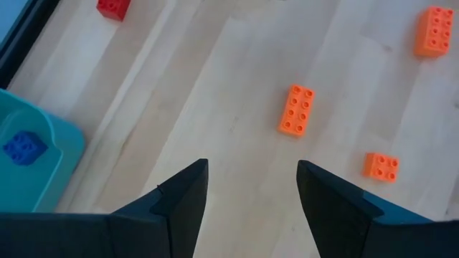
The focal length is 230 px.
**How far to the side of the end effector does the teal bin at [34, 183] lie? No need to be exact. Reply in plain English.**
About 11 inches to the left.

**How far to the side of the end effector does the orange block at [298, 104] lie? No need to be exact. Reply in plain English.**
About 3 inches to the right.

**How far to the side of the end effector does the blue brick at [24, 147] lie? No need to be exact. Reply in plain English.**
About 11 inches to the left.

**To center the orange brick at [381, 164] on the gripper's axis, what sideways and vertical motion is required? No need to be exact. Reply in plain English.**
Go 7 inches to the right and 3 inches down.

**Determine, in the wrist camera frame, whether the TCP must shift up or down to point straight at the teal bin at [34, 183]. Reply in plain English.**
It's down.

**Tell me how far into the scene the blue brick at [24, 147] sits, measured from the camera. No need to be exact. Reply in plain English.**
It's 11 inches away.

